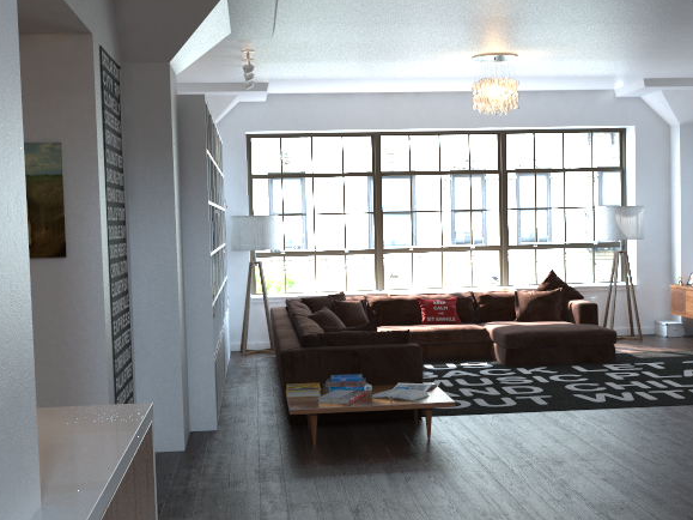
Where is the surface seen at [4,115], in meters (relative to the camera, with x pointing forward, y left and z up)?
(2.22, 0.70, 0.30)

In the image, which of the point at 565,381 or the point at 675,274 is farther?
the point at 675,274

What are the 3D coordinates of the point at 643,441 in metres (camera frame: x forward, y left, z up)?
(6.85, -1.94, -1.19)

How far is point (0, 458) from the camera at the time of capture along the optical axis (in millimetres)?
2074

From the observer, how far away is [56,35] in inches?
222

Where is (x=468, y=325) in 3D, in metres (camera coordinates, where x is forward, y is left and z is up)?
(11.33, -1.31, -0.70)

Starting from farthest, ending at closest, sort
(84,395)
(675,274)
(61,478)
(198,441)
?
(675,274) → (198,441) → (84,395) → (61,478)

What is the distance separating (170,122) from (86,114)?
1.33 meters

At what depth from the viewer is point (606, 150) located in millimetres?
13232

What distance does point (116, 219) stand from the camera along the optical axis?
6280 mm

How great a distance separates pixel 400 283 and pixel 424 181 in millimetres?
1282

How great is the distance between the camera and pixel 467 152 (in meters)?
13.1

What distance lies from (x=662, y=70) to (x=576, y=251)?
9.36ft

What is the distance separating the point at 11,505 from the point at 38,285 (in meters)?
3.67

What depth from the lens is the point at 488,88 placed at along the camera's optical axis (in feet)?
32.2

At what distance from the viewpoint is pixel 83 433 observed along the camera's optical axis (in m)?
3.28

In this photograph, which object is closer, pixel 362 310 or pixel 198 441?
pixel 198 441

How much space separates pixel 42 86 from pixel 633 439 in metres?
4.27

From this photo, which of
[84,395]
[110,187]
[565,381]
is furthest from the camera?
[565,381]

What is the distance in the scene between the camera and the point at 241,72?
10.7 meters

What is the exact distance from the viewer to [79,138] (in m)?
5.67

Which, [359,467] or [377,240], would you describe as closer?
[359,467]

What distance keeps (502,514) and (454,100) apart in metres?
8.07
